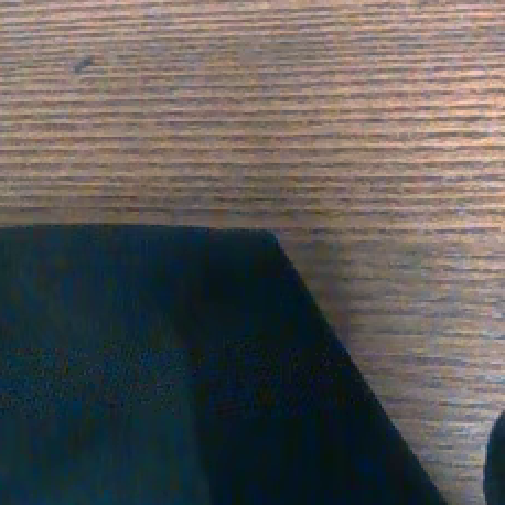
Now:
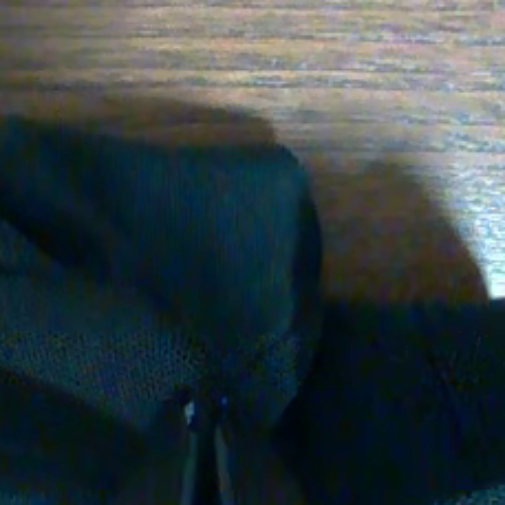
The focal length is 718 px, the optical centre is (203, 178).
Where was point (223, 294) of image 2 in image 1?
out of view
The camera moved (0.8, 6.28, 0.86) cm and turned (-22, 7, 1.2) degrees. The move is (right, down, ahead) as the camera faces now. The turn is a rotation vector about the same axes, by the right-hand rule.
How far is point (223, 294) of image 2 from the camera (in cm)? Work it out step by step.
Same point in image 1: out of view, so can't triangulate
Depth by eye: about 12.5 cm
